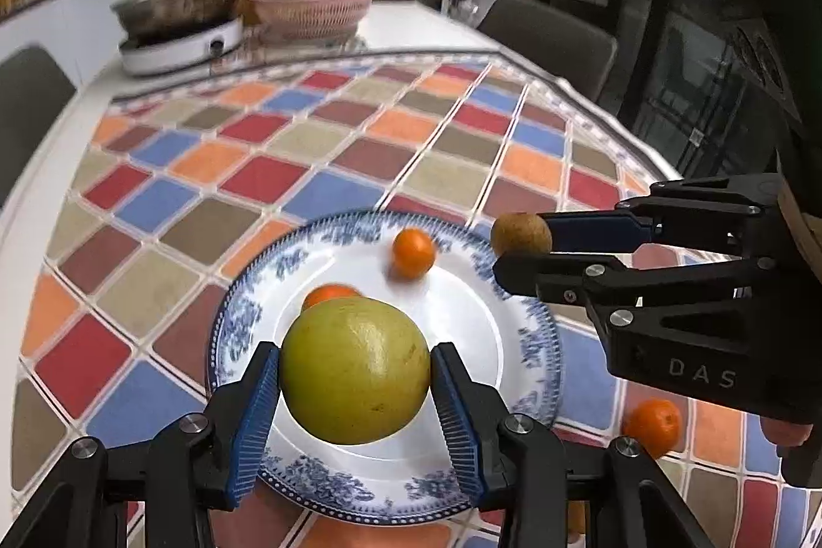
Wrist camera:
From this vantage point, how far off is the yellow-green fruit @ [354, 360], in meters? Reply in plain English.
The distance between the lens and the yellow-green fruit @ [354, 360] is 0.098 m.
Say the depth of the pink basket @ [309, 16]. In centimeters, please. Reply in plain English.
The camera sees the pink basket @ [309, 16] at a depth of 55.6 cm.
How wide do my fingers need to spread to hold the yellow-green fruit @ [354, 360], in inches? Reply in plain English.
Side to side, the width of the yellow-green fruit @ [354, 360] is about 1.7 in.
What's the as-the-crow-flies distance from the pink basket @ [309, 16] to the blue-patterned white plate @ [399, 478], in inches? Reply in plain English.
As the crow flies, the pink basket @ [309, 16] to the blue-patterned white plate @ [399, 478] is 25.6 in.
